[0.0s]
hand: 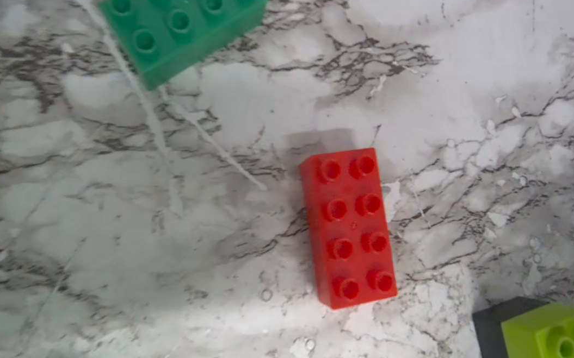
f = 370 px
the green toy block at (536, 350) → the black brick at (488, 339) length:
2.7 centimeters
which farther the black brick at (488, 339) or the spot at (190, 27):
the black brick at (488, 339)
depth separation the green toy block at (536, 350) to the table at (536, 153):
5.4 centimeters
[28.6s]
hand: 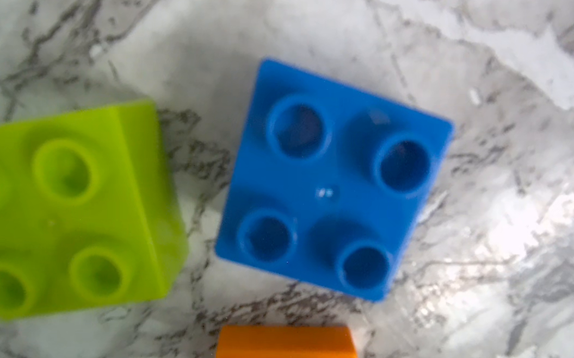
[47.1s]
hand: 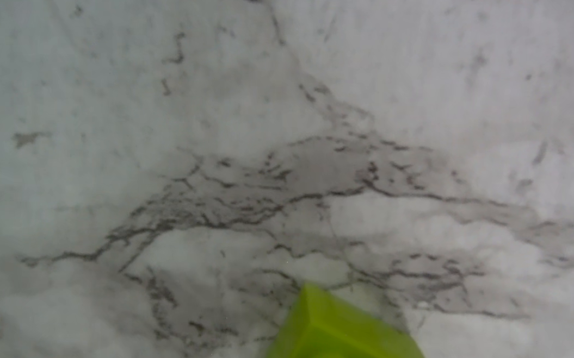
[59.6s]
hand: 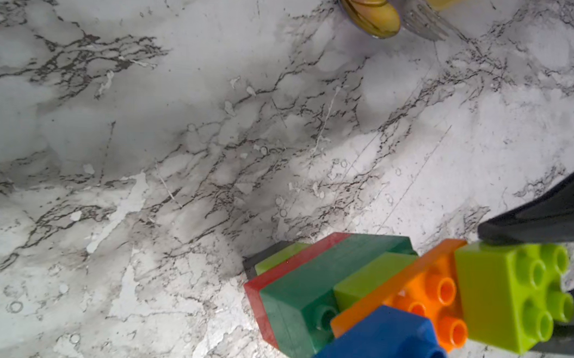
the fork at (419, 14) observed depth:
28.8 centimeters
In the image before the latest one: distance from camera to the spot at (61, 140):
7.7 centimeters
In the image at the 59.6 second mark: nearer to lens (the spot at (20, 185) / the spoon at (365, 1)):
the spot at (20, 185)
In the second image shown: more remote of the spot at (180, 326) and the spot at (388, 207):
the spot at (180, 326)
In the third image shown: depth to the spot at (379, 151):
8.0 centimeters
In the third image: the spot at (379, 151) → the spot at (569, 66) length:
4.2 centimeters
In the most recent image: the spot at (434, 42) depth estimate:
31.2 centimeters
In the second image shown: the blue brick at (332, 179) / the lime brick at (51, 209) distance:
4.4 centimeters
